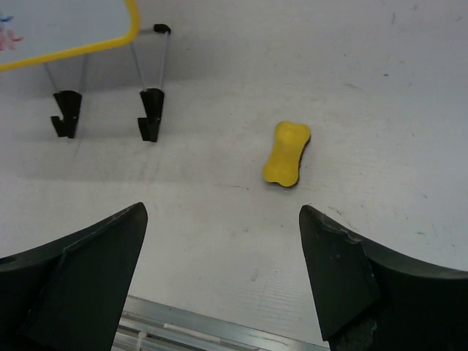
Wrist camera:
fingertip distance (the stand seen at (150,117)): 26.4 cm
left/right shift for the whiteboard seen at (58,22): Left by 13.6 cm
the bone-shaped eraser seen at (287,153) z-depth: 31.7 cm
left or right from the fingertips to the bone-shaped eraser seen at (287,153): Right
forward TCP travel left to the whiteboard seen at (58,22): 16.0 cm
